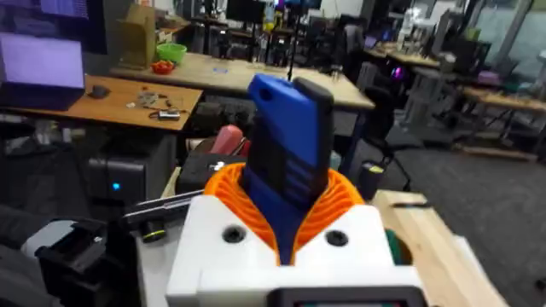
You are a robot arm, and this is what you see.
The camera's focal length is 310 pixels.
[request] Camera-to-surface at 226,95 range?
[reply] I'd say 2.14 meters.
[request] Which would the camera see as farther away: the surface at 104,108 or the surface at 223,147?
[reply] That's the surface at 104,108.
[request] Could you estimate how far the surface at 36,107 is from the camera?
[reply] Looks like 1.41 meters.
[request] How far from the surface at 401,65 is the surface at 223,147?
[reply] Around 3.98 meters, point to point.
[request] What is the depth value of the surface at 20,109?
[reply] Around 1.38 meters.
[request] How far from the surface at 20,109 is the surface at 209,114?
[reply] It's about 1.41 meters.
[request] Any idea how far the surface at 226,95 is from the surface at 36,107?
[reply] I'd say 1.06 meters.
[request] How far is the surface at 209,114 from me, looking through this camera?
[reply] About 2.66 meters from the camera.
